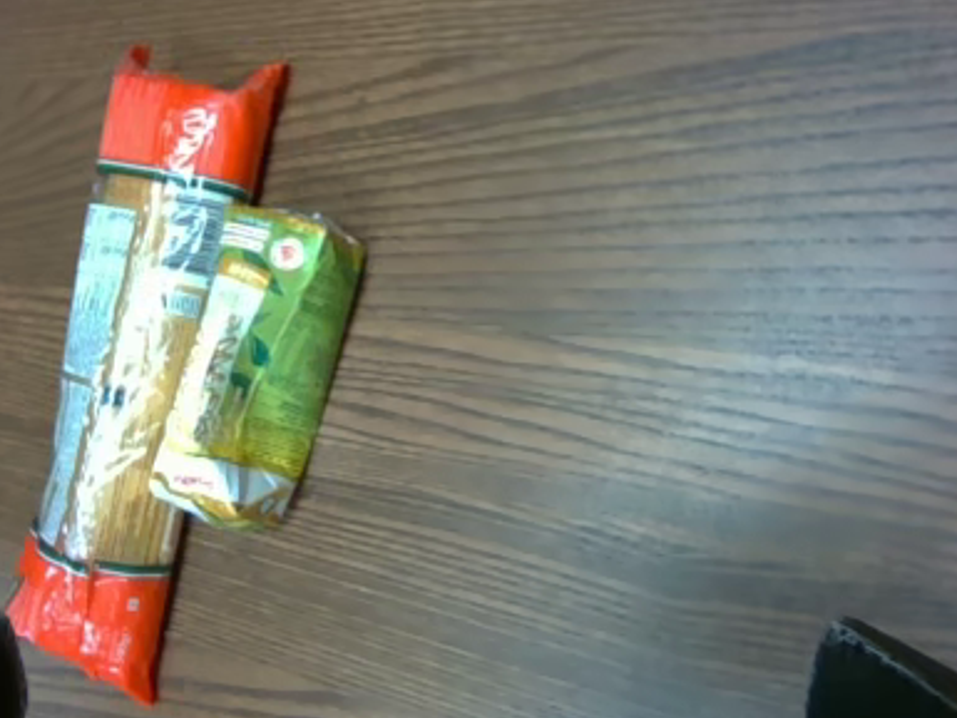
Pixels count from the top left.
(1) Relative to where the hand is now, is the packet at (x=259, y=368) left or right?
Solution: From what I can see, left.
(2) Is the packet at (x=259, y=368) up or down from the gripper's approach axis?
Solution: The gripper should go down.
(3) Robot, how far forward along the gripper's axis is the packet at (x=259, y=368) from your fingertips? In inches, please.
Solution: About 9.2 inches.
